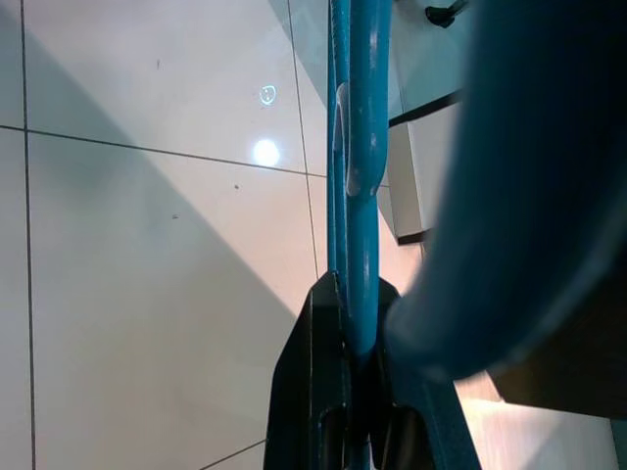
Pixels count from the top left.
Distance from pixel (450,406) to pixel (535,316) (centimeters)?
About 2.0 cm.
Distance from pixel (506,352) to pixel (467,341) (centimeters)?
About 0.6 cm.
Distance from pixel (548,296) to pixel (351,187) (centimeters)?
About 3.6 cm.
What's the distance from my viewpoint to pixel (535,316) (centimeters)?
About 6.7 cm.
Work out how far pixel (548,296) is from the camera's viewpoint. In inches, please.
About 2.6 in.
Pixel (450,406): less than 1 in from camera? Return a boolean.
False
